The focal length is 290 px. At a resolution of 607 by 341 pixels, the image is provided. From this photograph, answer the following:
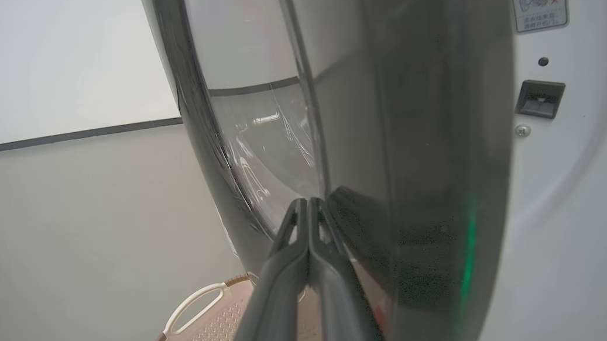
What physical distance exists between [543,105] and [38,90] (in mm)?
2003

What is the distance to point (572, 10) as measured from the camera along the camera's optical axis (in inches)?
5.17

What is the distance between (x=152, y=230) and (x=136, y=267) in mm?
123

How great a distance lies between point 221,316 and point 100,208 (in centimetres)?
68.5

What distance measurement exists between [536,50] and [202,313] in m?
0.478

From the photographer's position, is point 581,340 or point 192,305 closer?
point 581,340

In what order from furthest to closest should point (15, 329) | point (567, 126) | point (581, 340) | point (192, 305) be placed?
1. point (15, 329)
2. point (192, 305)
3. point (581, 340)
4. point (567, 126)

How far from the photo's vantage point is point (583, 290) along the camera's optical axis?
0.567 feet

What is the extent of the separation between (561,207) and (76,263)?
92.0cm

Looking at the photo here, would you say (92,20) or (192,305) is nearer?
(192,305)

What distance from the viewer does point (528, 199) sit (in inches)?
7.25

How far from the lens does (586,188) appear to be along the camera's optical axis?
0.150 meters

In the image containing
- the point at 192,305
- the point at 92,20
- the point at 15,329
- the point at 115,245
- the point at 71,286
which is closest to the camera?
the point at 192,305

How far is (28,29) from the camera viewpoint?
1256 mm

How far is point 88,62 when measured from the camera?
4.394ft

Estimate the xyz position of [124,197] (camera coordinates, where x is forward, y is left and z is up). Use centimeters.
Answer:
(92.3, 58.6, -9.2)

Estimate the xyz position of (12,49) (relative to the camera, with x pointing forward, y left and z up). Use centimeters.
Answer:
(130.1, 143.8, 60.0)

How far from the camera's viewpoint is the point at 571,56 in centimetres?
14.0

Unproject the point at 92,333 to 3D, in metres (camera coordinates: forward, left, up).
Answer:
(0.528, 0.399, -0.309)

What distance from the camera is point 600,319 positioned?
17.3 centimetres

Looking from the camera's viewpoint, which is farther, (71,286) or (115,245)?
(115,245)

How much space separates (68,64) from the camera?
4.405 ft

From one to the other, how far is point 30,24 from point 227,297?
5.480ft
